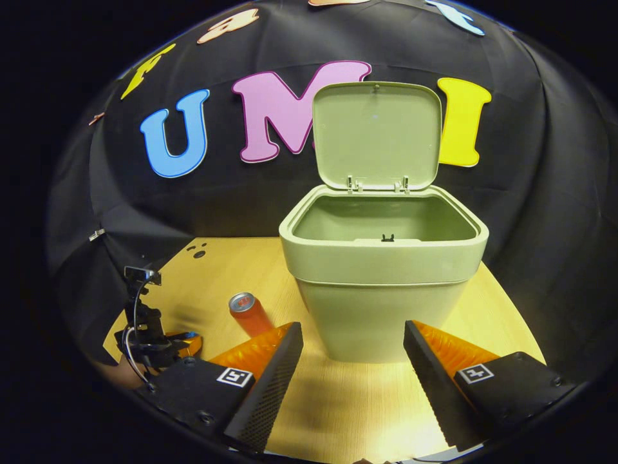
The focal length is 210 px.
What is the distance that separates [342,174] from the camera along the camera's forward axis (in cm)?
31.3

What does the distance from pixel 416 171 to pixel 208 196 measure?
65.3 cm

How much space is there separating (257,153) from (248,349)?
21.37 inches

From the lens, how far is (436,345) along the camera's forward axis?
8.4 centimetres

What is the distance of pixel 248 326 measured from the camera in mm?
340

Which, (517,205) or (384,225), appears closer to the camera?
(384,225)

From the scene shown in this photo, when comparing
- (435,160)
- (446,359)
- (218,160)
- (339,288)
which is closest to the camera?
(446,359)

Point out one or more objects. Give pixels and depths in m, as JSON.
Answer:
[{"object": "bin", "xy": [382, 277], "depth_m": 0.157}]

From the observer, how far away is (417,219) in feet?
1.047

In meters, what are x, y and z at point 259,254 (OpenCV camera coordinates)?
(-0.174, 0.085, 0.705)

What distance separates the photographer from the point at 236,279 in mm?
592

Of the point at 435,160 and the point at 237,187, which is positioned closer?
the point at 435,160

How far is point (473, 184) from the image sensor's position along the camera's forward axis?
441mm

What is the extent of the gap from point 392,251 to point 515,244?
2.348ft

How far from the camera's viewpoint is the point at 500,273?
0.518 m

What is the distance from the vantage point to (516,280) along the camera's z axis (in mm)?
431

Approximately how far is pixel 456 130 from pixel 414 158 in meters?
0.276

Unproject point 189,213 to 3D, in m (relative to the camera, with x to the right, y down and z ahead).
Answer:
(-0.497, -0.087, 0.743)
